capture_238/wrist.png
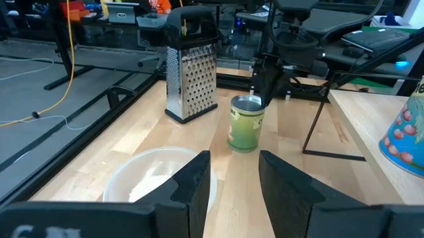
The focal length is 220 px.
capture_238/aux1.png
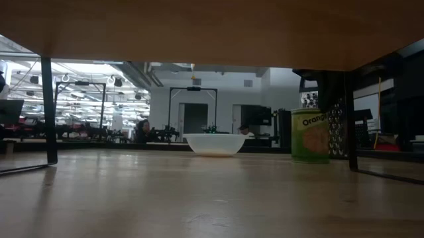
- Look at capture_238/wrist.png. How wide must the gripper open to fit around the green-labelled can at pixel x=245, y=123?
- 5.8 centimetres or so.
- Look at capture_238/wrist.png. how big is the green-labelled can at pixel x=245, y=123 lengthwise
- Probably 11.0 centimetres.
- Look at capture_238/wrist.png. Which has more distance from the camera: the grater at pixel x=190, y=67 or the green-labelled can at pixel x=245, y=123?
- It would be the grater.
